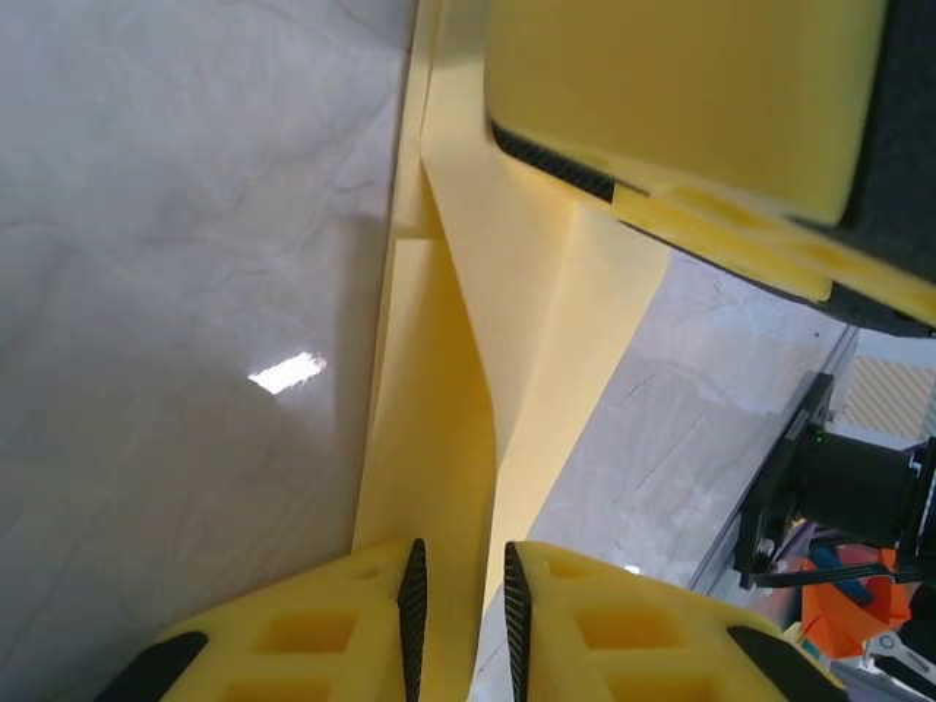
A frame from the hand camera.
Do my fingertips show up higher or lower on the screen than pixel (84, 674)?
higher
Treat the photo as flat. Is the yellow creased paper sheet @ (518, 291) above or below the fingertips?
above
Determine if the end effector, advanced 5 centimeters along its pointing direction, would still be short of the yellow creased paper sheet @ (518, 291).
no
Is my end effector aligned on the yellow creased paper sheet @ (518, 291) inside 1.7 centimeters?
no
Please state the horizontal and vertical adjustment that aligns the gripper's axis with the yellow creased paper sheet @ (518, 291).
right: 1.0 centimeters, then up: 3.7 centimeters
